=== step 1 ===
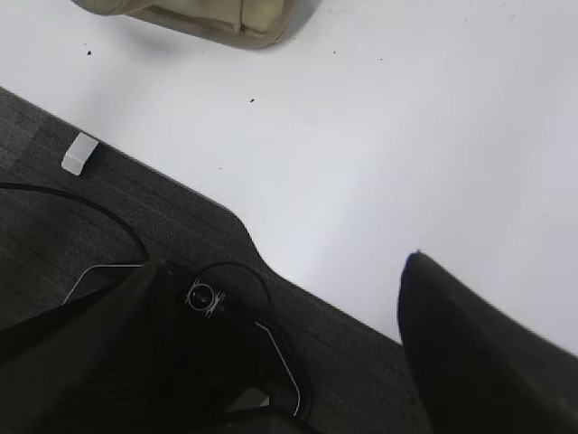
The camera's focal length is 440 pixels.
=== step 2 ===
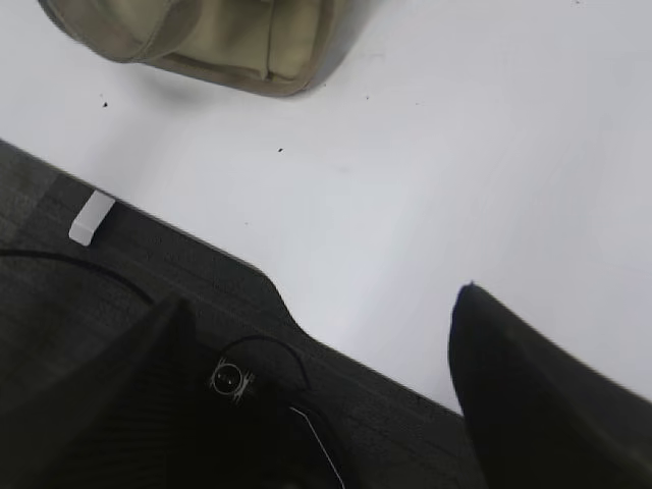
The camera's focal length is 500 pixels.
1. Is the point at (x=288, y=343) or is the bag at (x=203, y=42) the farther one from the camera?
The point at (x=288, y=343)
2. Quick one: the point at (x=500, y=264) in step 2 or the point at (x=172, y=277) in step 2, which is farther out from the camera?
The point at (x=172, y=277) in step 2
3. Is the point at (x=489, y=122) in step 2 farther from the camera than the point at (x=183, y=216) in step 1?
No
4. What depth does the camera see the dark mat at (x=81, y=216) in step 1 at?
1179 mm
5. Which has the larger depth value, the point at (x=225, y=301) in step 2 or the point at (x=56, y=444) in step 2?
The point at (x=225, y=301) in step 2
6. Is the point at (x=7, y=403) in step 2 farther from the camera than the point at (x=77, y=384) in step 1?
Yes
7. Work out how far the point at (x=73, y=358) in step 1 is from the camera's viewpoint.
74 mm
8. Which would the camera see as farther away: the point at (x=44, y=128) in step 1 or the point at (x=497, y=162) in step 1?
The point at (x=44, y=128) in step 1
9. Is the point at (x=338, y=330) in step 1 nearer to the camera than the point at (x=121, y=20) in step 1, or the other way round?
The point at (x=121, y=20) in step 1
